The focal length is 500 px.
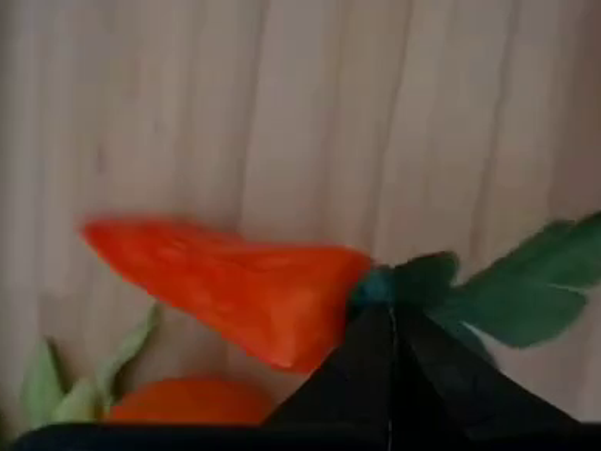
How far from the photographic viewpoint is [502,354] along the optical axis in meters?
0.18

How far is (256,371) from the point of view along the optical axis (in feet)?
0.69

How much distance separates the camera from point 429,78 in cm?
18.2

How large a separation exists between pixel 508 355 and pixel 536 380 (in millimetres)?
14

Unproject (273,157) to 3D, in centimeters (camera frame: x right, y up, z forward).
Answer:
(-1.0, 2.7, 20.0)

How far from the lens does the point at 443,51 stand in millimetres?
180

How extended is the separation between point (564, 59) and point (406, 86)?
0.06 meters

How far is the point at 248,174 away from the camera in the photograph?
0.666ft

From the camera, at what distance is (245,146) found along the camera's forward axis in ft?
0.66

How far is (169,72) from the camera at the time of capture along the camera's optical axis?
208mm

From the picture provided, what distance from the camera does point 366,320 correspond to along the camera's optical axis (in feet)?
0.30

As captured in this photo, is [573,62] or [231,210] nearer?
[573,62]

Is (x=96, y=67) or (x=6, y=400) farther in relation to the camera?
(x=6, y=400)

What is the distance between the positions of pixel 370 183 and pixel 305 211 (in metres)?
0.03

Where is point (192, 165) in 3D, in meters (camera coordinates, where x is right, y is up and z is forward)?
(-0.043, 0.024, 0.209)

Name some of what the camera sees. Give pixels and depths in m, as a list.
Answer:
- carrot (239, 289): 0.170 m

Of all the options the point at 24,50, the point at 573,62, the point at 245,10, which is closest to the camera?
the point at 573,62

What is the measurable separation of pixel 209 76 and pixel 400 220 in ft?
0.31
